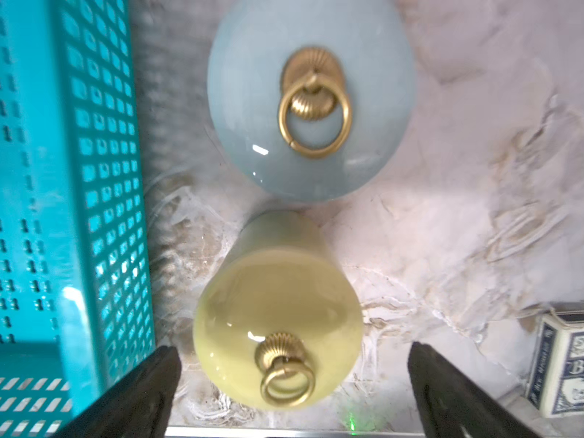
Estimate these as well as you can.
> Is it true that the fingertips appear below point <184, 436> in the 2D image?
no
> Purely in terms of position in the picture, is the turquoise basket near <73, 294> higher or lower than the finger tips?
higher
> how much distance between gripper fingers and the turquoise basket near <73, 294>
3.8 inches
